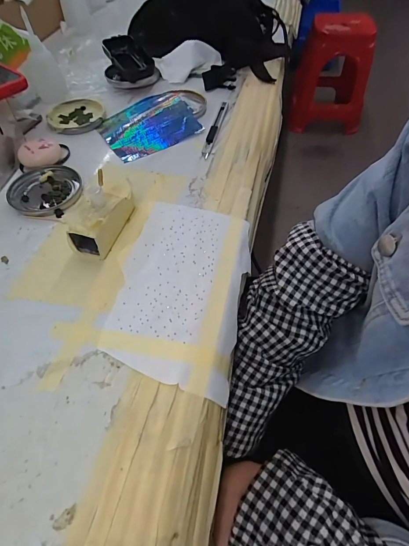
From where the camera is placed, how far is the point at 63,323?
265 mm

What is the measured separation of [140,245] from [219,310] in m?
0.11

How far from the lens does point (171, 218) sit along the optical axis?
33.5cm

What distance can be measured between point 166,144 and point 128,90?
0.526 feet

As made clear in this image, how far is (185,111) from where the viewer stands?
1.469 feet

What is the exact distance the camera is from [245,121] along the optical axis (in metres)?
0.44

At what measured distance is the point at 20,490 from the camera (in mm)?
197

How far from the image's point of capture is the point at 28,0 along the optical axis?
61.2cm

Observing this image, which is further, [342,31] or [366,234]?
[342,31]

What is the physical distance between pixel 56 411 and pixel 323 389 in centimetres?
23.7

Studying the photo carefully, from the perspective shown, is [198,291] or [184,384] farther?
[198,291]

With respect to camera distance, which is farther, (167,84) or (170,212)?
(167,84)

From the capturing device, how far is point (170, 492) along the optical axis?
19.0 centimetres

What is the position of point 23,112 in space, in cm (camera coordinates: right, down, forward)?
(-26.2, -23.2, 45.8)

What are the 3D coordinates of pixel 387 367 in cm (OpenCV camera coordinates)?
(14.3, 7.4, 24.8)

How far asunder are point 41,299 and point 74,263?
0.04m

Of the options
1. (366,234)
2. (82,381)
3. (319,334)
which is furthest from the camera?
(319,334)

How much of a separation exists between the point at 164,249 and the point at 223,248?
5.8 centimetres

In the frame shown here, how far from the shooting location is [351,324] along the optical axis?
1.209 feet

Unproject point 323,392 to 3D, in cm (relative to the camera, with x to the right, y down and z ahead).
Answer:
(11.3, 11.4, 30.1)

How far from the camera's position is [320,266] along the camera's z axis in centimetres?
29.8

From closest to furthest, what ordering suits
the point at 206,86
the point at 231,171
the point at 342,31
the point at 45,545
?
the point at 45,545
the point at 231,171
the point at 206,86
the point at 342,31

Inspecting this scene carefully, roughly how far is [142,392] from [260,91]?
469 mm
